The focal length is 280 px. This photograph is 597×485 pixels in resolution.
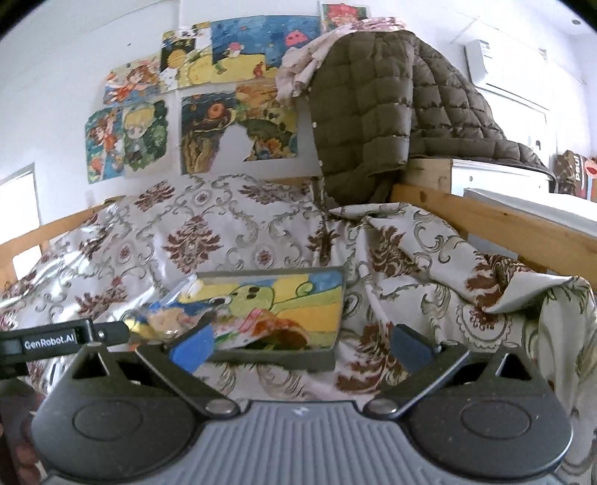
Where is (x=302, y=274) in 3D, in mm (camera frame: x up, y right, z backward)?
(-32, 2, -569)

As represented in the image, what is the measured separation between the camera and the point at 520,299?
0.682 ft

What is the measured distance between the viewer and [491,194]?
0.388 metres

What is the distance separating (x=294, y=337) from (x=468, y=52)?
1682 millimetres

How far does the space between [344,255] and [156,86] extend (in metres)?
1.172

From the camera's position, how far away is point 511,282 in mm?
229

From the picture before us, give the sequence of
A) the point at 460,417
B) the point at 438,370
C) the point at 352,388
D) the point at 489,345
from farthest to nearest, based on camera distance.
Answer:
the point at 352,388
the point at 489,345
the point at 438,370
the point at 460,417

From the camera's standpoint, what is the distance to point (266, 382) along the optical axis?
1.030 feet

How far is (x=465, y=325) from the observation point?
0.266 metres

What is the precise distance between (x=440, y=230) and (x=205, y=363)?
1.442 ft

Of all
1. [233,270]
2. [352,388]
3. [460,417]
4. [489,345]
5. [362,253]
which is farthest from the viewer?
[233,270]

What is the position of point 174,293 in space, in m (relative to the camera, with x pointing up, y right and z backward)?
(-0.074, -0.274, -0.549)

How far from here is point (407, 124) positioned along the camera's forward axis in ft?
1.977

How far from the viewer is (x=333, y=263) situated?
62.2 cm

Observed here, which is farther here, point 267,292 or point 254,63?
point 254,63

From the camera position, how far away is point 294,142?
3.785 feet

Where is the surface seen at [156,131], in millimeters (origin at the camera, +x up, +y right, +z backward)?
(595, -675, -1063)

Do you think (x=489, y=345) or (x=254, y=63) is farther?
(x=254, y=63)

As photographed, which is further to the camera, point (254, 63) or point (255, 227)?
point (254, 63)

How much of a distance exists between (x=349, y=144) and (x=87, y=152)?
1.301 metres

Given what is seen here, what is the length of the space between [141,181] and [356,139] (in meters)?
0.998

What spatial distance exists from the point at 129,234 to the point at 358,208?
66.2 cm

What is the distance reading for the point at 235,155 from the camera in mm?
1148
